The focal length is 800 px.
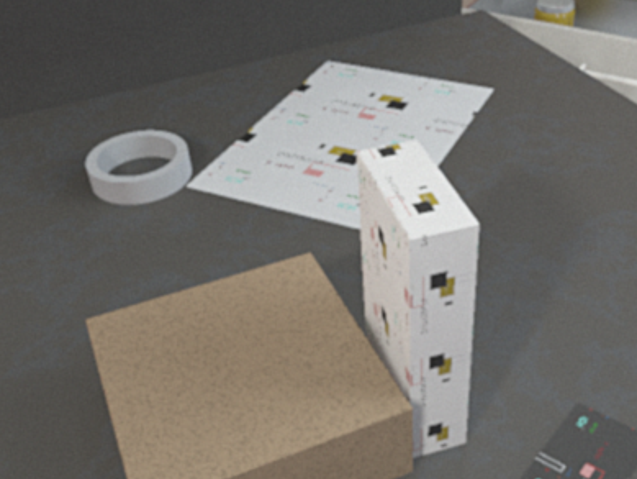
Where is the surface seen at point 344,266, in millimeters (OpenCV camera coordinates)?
(22, 22, 662)

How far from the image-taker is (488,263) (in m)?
0.651

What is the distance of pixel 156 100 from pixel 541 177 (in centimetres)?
44.4

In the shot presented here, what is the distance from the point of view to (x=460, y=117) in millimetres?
851

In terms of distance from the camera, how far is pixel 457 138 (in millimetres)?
816

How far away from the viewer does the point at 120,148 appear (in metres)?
0.815

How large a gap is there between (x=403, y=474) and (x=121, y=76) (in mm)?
699

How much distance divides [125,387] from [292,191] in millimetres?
316

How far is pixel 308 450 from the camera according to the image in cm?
44.1

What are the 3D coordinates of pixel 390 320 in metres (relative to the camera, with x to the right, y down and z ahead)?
(0.043, 0.048, 0.474)

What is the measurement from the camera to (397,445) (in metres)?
0.470

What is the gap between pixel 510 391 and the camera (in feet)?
1.765

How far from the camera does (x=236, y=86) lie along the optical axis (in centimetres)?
94.6

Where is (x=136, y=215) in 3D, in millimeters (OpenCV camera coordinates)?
(-165, -21, 745)

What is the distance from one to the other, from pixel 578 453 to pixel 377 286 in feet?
0.547

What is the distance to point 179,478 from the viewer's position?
0.430 metres
